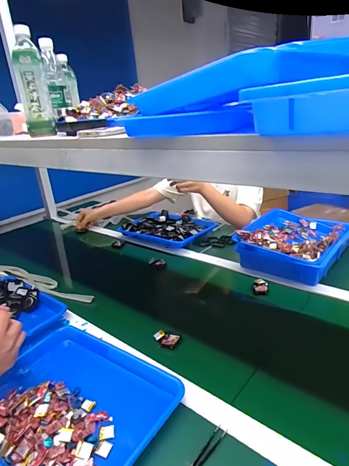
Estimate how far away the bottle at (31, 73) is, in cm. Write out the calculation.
Endpoints: (18, 24), (43, 136)
True size ~ 25.3 cm
Size in pixels = sqrt((43 - 18)**2 + (136 - 24)**2) = 115 px
Focal length ~ 310 px
Depth = focal length * true size / size in pixels = 310 * 25.3 / 115 = 68.2 cm
